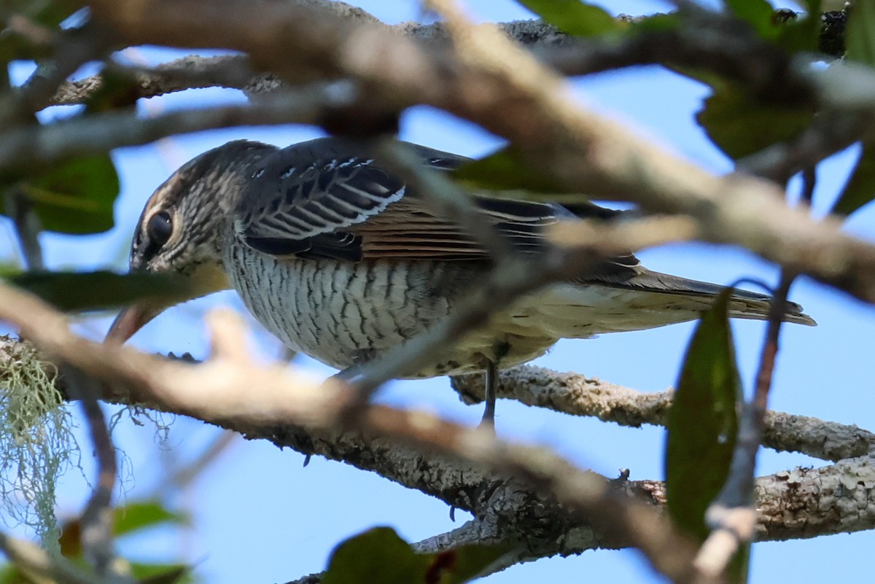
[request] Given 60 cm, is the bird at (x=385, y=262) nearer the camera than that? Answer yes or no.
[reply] yes
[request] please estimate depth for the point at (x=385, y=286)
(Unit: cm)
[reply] The depth is 41.9 cm.
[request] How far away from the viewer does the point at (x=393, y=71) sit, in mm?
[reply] Its depth is about 202 mm.
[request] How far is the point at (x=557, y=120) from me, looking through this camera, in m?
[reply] 0.202 m, roughly.
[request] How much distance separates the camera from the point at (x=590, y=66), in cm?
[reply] About 21.0 cm.
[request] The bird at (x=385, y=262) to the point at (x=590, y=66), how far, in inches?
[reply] About 8.5 in.
